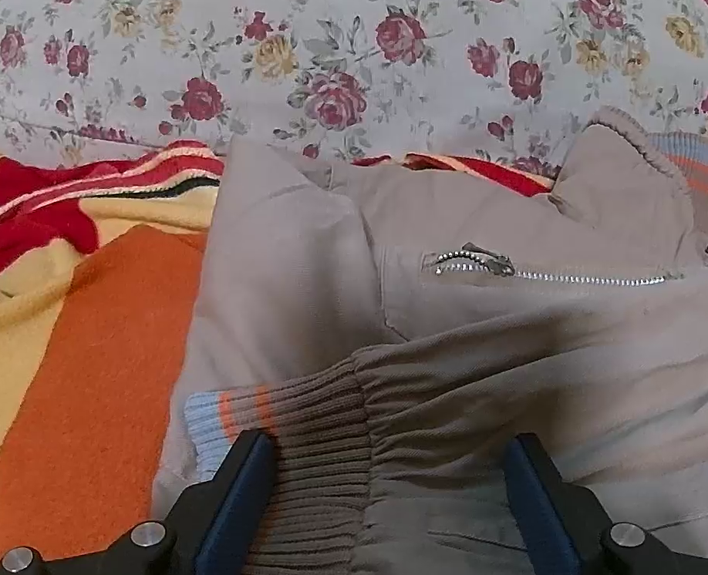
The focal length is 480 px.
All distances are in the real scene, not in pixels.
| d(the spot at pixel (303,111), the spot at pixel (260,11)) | 0.064 meters |
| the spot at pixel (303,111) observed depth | 0.242 meters |
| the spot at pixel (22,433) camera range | 0.136 meters |
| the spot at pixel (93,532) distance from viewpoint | 0.113 meters |
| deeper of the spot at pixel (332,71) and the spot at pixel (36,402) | the spot at pixel (332,71) |
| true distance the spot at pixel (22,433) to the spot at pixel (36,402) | 0.014 meters |
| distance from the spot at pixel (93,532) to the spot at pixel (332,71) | 0.230 meters |
